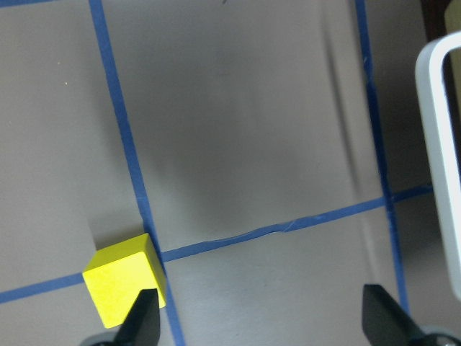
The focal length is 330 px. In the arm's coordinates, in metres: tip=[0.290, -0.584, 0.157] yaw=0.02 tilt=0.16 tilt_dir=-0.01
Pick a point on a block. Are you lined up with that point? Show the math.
Block: at (124, 268)
Going straight down, the gripper lands at: (219, 216)
Gap right in the picture ≈ -0.083 m
Gap up in the picture ≈ -0.028 m
Picture right, in the arm's axes = (cos(yaw), sin(yaw)) = (cos(0.02), sin(0.02)) = (1.000, 0.020)
Picture up, in the arm's axes = (-sin(yaw), cos(yaw)) = (-0.020, 1.000)
Move = gap right · picture right + gap up · picture up = -0.083 · (1.000, 0.020) + (-0.028) · (-0.020, 1.000) = (-0.082, -0.030) m
Target = tip + move = (0.290, -0.584) + (-0.082, -0.030) = (0.208, -0.614) m
Length of the move = √((-0.082)² + (-0.030)²) = 0.087 m
Lined up (within 0.02 m)? 0.087 ≥ 0.02, so no
